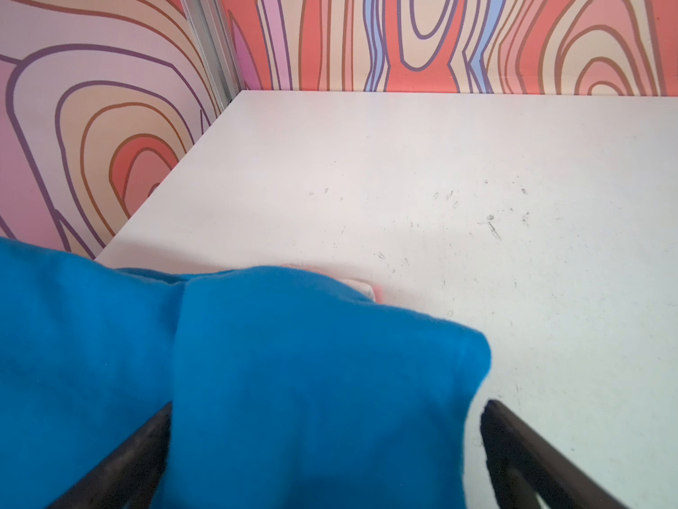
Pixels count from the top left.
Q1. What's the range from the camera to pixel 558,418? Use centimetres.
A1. 15.1 cm

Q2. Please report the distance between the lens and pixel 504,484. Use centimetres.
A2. 8.4 cm

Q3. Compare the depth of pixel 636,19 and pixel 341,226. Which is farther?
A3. Pixel 636,19

